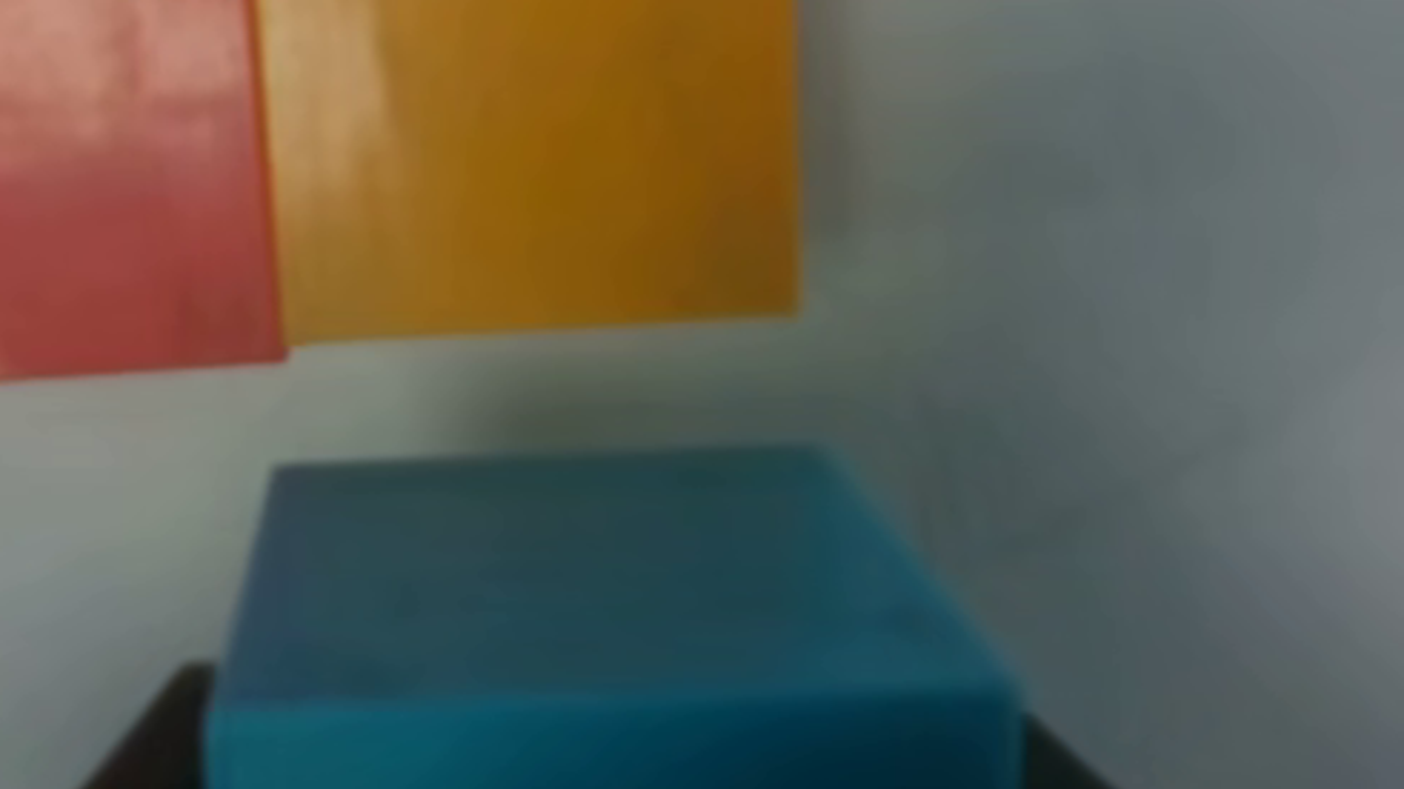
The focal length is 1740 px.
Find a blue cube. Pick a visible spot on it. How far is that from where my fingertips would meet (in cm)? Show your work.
Where the fingertips would meet: at (530, 737), depth ≈ 12.0 cm
Blue cube: at (604, 716), depth ≈ 10.3 cm
Ahead = object depth - fingertip depth = 10.3 - 12.0 = -1.7 cm
Right of the fingertips ≈ 0.4 cm
Down from the fingertips ≈ -0.6 cm
Straight-line distance = sqrt(ahead^2 + right^2 + down^2) = sqrt((-1.7)^2 + 0.4^2 + (-0.6)^2) = 1.8 cm
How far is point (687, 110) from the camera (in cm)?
13.6
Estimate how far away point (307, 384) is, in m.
0.176
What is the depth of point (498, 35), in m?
0.134
